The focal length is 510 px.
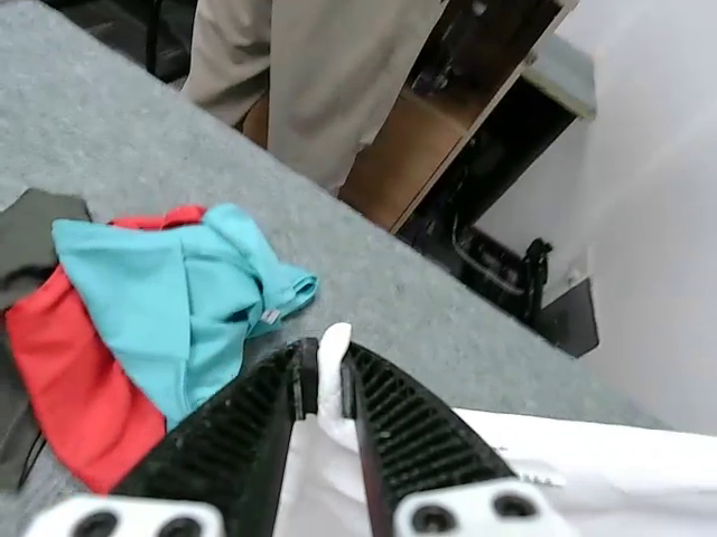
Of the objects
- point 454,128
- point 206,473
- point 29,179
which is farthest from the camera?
point 454,128

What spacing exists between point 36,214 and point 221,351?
172 mm

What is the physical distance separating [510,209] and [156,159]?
1205mm

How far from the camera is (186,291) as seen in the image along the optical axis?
371mm

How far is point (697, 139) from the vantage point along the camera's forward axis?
997 millimetres

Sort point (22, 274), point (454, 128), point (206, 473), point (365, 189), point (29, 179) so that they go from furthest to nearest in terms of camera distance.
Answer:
point (365, 189)
point (454, 128)
point (29, 179)
point (22, 274)
point (206, 473)

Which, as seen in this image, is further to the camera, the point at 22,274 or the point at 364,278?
the point at 364,278

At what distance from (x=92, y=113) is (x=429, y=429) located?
1.783 feet

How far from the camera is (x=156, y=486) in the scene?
0.079 meters

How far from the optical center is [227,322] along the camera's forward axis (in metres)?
0.378

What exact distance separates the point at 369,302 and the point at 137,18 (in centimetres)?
153.2

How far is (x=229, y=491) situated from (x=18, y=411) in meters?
0.314

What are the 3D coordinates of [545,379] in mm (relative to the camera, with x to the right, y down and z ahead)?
(209, 123, 534)

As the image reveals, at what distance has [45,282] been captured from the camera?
1.139 ft

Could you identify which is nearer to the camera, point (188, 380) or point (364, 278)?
point (188, 380)

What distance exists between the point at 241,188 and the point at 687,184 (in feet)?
2.910

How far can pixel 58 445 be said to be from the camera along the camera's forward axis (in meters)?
0.322

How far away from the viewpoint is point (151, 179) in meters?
0.501

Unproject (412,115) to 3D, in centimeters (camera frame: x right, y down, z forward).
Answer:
(15.1, -32.7, 113.7)

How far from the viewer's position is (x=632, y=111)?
3.930 ft

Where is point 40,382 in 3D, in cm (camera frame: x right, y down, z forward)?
(-19.4, 7.7, 32.7)

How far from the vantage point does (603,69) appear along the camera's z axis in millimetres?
1318

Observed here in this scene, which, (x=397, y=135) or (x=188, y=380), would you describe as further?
(x=397, y=135)
